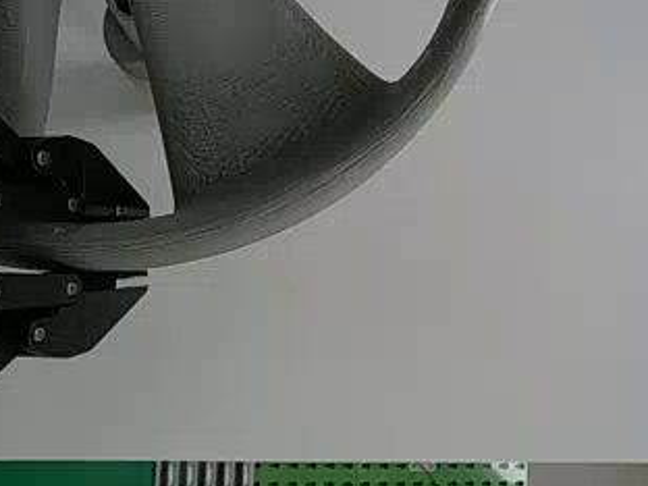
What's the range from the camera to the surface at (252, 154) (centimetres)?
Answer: 14.8 centimetres.
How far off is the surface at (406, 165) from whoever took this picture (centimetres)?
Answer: 36.4 centimetres.
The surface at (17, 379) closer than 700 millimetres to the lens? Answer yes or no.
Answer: Yes.
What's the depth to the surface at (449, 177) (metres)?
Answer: 0.367 metres.
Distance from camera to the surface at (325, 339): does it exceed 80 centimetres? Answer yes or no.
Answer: No.
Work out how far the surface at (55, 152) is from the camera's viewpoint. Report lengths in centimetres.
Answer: 11.8 centimetres.
